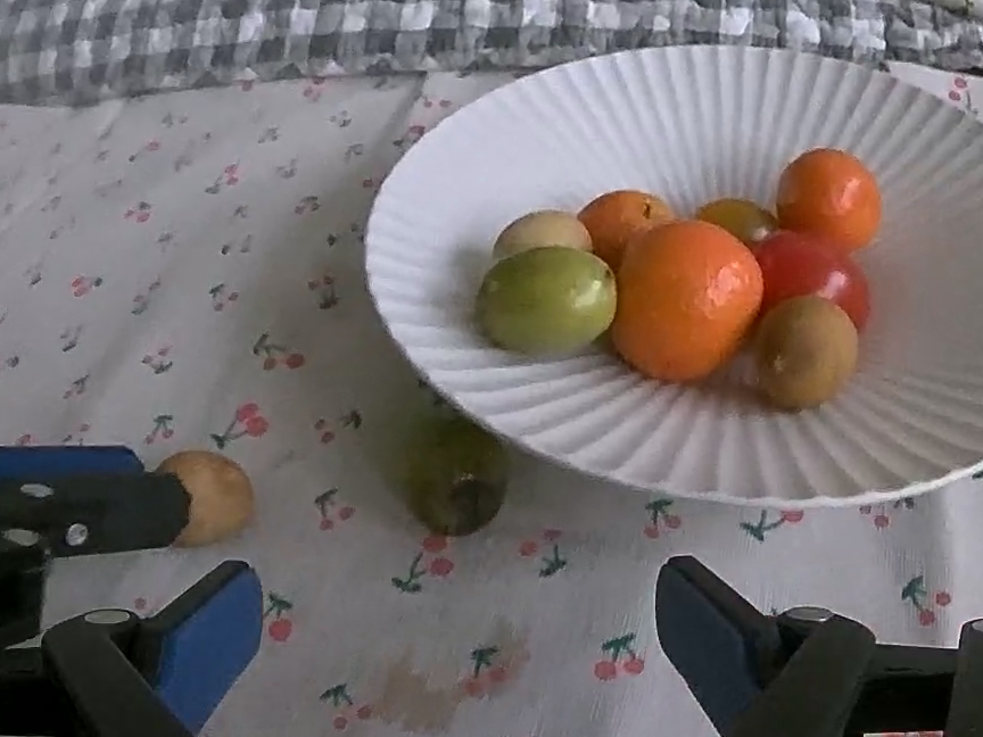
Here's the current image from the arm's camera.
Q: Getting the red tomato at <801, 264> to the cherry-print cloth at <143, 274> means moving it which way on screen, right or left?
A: Left
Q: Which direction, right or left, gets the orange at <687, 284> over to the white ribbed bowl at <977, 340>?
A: Right
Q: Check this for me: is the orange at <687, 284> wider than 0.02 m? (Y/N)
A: Y
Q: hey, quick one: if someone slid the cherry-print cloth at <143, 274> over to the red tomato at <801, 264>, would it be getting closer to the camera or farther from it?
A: Closer
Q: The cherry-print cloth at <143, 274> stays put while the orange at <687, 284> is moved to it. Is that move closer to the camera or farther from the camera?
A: Farther
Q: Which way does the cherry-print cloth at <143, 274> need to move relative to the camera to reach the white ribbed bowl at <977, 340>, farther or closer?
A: Closer
